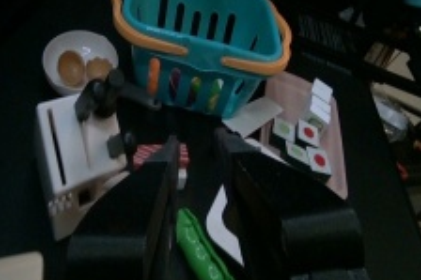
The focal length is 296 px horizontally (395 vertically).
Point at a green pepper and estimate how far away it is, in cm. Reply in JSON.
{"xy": [202, 256], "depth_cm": 33.3}
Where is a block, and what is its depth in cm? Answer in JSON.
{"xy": [299, 153], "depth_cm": 48.2}
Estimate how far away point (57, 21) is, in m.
0.56
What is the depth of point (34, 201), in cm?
35.3
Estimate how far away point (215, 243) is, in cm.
34.6
